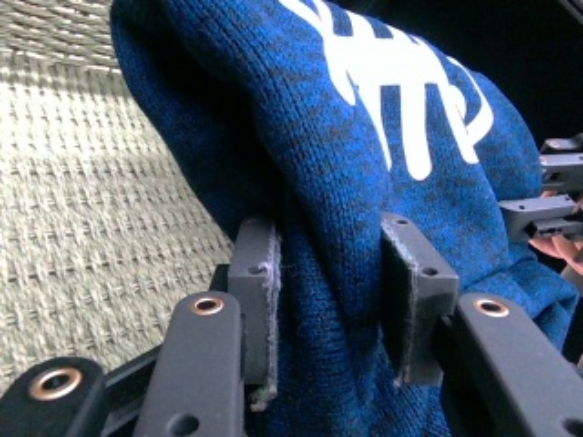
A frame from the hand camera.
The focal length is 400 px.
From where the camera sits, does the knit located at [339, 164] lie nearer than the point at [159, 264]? yes
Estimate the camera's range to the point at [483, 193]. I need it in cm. 16.8 centimeters
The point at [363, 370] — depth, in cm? 9.4 centimeters
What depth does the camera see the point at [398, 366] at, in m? 0.083 meters
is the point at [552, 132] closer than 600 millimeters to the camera no
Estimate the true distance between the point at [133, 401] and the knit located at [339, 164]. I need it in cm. 5.9 centimeters
